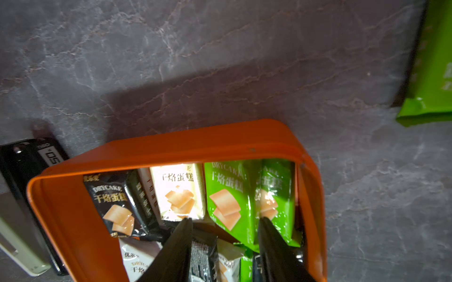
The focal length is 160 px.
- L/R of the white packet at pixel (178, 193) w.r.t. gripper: left
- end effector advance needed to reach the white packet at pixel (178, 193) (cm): 3.9
